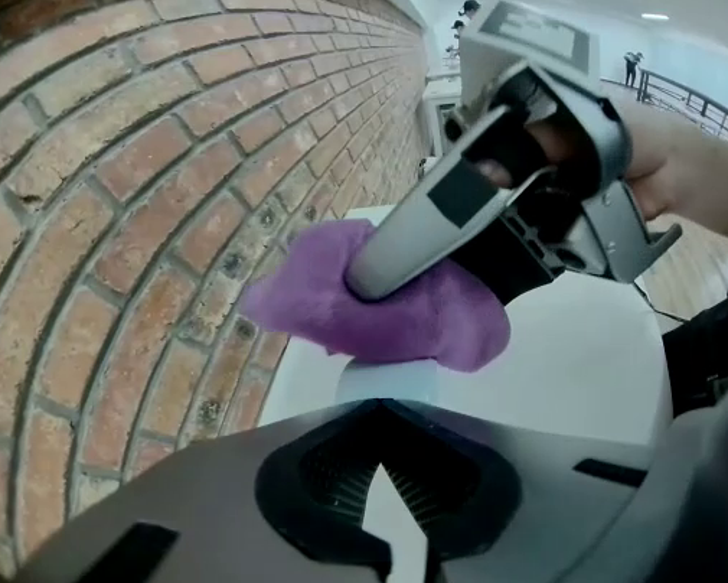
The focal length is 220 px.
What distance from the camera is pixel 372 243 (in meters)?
0.094

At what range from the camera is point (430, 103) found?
4.585 ft

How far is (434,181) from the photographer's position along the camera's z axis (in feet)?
0.253

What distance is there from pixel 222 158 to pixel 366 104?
0.628 m

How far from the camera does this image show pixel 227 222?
0.261 metres

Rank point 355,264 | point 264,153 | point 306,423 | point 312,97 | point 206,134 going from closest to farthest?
point 306,423 < point 355,264 < point 206,134 < point 264,153 < point 312,97

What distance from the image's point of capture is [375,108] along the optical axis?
2.252ft

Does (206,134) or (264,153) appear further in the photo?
(264,153)

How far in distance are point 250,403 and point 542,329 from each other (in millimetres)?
465

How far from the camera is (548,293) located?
0.294 metres

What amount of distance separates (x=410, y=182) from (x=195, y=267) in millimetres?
1190

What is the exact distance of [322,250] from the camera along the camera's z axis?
0.112 metres

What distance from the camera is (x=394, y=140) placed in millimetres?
888

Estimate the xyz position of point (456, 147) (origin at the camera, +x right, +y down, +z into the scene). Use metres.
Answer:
(0.035, -0.056, 0.072)

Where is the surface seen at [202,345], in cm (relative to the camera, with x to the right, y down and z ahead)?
(-20.1, 6.6, 23.4)

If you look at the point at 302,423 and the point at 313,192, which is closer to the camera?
the point at 302,423

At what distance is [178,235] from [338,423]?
26.4cm
